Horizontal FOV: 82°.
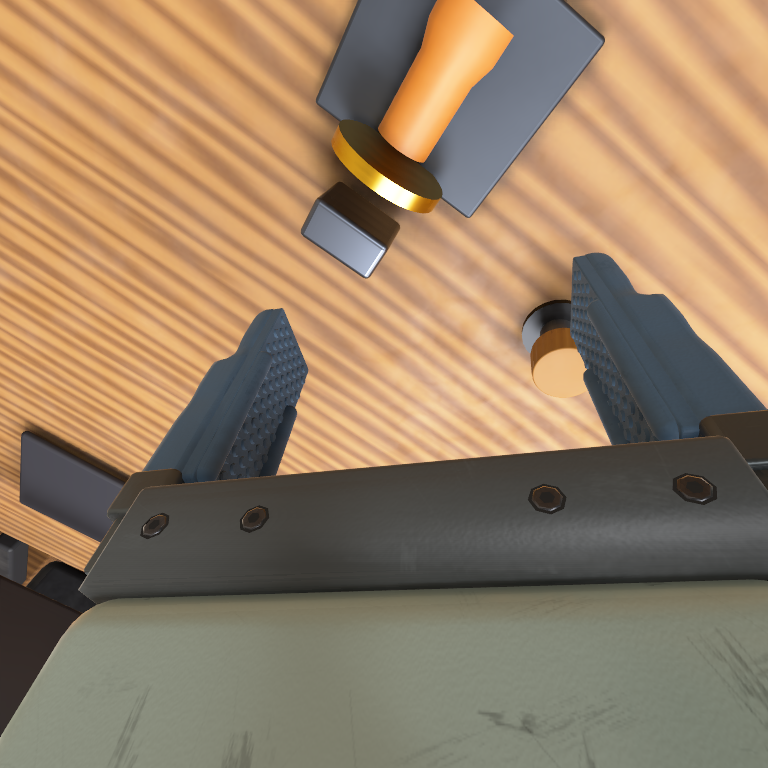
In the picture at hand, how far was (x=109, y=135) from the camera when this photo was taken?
0.345 meters

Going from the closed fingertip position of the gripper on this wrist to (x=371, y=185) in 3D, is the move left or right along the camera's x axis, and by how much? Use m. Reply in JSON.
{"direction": "left", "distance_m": 0.021}

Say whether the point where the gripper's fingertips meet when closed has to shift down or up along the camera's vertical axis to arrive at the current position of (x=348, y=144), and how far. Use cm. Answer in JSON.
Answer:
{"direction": "up", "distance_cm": 11.2}

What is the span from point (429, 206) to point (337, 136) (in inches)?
2.62

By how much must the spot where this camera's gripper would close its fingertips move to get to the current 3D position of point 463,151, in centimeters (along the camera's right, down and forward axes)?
(3.8, -13.0, 13.6)

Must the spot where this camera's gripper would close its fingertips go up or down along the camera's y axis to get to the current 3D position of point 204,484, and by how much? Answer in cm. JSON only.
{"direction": "down", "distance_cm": 4.0}

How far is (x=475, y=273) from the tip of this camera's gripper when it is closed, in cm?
21.5

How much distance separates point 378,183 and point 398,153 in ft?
0.183

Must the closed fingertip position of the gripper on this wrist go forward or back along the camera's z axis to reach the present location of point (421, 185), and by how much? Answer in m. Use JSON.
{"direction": "forward", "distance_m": 0.120}

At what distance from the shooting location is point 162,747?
4.6 centimetres

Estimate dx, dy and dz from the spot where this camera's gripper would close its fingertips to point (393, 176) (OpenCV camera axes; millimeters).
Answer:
(-9, -98, 102)

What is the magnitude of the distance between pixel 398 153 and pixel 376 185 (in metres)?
0.056

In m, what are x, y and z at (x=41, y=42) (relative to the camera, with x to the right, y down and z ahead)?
(-0.246, -0.245, 0.315)

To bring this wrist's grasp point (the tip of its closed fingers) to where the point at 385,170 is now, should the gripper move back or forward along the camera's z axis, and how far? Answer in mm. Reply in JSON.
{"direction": "forward", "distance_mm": 101}

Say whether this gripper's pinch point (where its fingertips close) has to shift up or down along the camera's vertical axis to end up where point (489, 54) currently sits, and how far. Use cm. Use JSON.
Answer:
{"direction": "up", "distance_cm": 14.5}

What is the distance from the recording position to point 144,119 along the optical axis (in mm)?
332

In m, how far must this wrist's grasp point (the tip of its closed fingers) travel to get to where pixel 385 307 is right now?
0.237

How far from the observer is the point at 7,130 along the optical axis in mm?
361

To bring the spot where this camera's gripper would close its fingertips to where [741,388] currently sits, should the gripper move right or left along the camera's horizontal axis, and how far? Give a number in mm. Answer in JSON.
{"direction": "right", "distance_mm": 50}

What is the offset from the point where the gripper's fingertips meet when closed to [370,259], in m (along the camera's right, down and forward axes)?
(-0.023, -0.061, 0.142)
